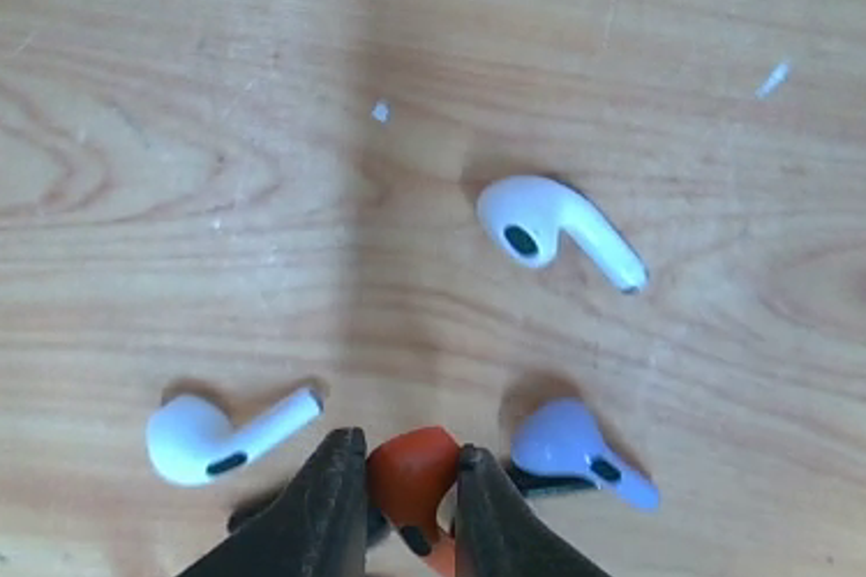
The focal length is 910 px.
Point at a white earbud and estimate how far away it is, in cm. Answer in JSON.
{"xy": [197, 446], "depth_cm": 16.4}
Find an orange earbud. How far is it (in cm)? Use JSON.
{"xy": [412, 469], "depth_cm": 13.9}
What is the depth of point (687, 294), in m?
0.162
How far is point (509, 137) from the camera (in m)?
0.151
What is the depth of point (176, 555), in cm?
18.8
